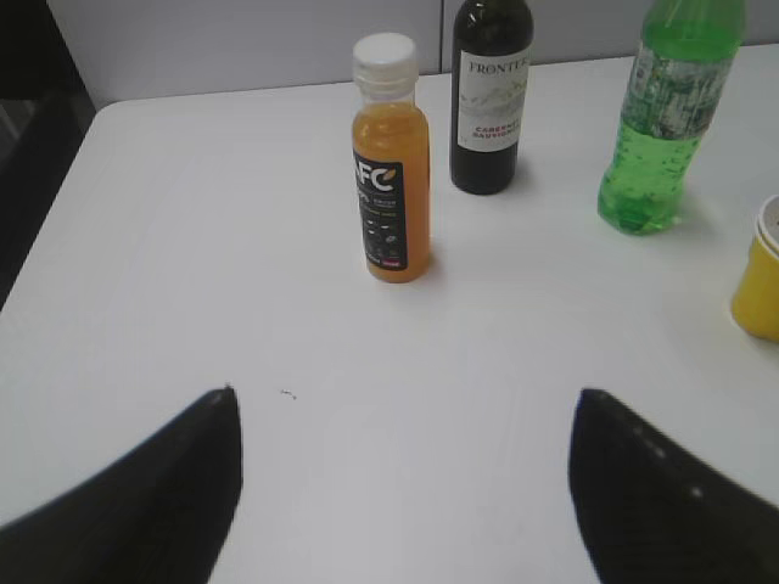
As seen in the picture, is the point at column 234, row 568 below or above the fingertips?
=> below
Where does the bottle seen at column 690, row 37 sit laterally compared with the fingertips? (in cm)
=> right by 18
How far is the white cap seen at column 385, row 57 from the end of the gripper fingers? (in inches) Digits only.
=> 11
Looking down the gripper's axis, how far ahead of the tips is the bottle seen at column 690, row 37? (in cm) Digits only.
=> 29
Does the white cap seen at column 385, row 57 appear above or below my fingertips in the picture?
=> above
